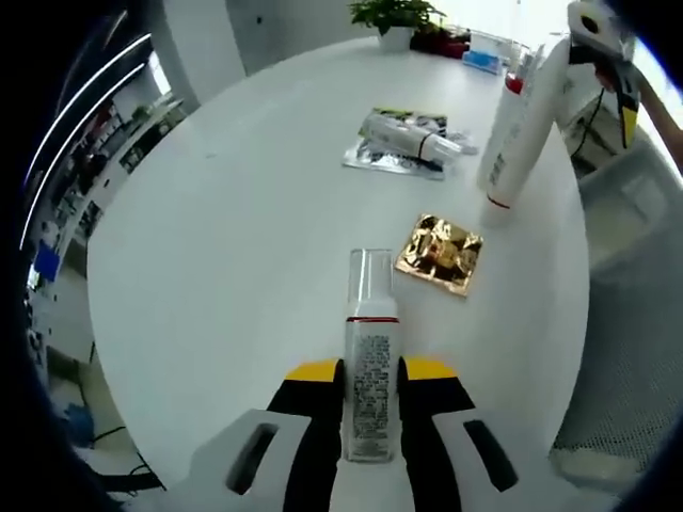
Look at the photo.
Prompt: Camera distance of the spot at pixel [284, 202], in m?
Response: 0.228

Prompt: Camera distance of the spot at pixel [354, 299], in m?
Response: 0.118

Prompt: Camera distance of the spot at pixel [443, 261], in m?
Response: 0.180

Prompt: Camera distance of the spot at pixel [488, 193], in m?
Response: 0.165

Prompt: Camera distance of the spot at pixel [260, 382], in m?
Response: 0.147

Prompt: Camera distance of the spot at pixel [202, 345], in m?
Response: 0.162

